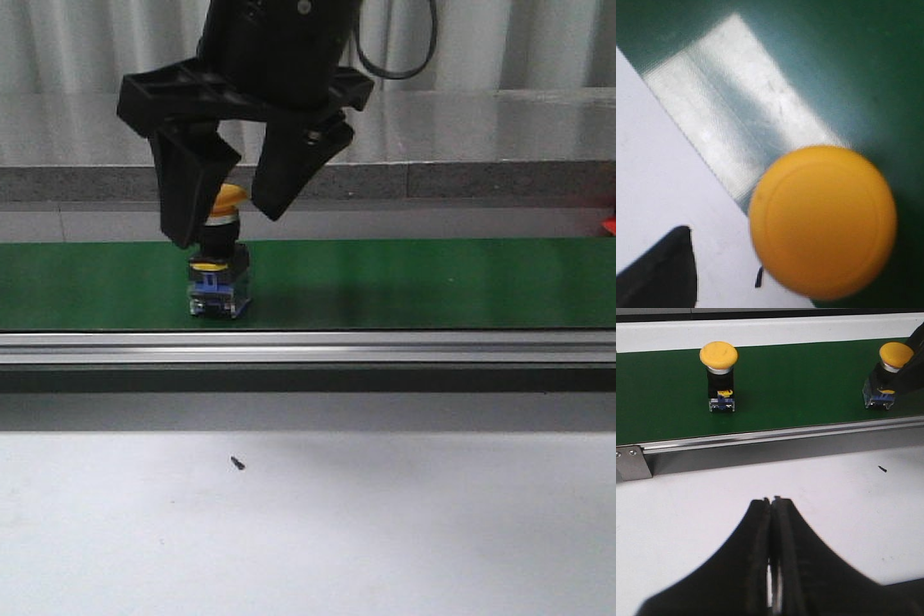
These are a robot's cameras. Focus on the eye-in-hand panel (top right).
fingertip distance (the yellow cap @ (823, 221)): 1.7cm
